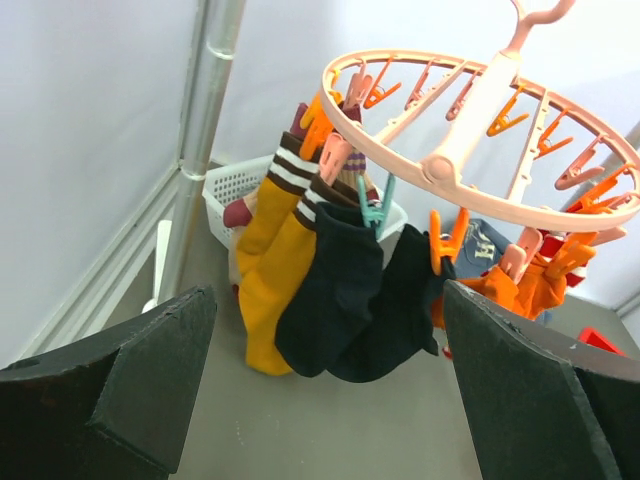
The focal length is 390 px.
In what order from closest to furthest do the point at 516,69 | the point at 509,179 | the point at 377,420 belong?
the point at 516,69 < the point at 377,420 < the point at 509,179

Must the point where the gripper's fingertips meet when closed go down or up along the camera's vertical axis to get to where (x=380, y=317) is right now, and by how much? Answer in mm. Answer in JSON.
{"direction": "down", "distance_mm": 54}

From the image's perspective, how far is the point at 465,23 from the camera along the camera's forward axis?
0.678m

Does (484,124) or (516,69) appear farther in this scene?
(516,69)

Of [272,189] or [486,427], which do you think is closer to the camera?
[486,427]

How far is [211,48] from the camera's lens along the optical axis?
303 millimetres

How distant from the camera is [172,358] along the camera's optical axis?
0.110 metres

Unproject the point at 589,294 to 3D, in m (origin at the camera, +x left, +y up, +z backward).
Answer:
(-0.711, -0.145, -1.039)

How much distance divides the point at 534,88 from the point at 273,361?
45.9 centimetres

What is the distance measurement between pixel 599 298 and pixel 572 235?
0.896 meters

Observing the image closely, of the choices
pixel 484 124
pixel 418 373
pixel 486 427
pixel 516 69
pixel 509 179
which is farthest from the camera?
pixel 509 179

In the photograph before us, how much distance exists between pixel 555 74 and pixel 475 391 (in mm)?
791

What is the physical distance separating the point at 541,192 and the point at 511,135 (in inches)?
6.49

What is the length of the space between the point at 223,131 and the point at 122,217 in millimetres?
289

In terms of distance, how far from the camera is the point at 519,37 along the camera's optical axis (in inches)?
13.90

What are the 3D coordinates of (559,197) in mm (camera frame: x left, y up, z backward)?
(-527, 97, -870)

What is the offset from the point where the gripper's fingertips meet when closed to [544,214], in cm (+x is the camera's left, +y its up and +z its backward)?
(-16.5, 3.9, -14.4)

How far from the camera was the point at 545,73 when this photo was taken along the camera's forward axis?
2.343 ft

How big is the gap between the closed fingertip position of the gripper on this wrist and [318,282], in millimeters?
249

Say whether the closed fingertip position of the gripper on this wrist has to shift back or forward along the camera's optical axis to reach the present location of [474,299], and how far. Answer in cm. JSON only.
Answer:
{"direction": "back", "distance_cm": 2.9}

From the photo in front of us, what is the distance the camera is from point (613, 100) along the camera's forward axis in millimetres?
733

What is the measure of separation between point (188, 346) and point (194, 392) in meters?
0.017

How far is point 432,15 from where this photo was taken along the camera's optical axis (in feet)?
2.212

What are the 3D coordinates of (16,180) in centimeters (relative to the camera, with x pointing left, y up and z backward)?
(29.1, 5.7, -36.3)

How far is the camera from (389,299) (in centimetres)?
35.7

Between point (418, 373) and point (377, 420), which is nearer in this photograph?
point (377, 420)

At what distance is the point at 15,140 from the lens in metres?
0.343
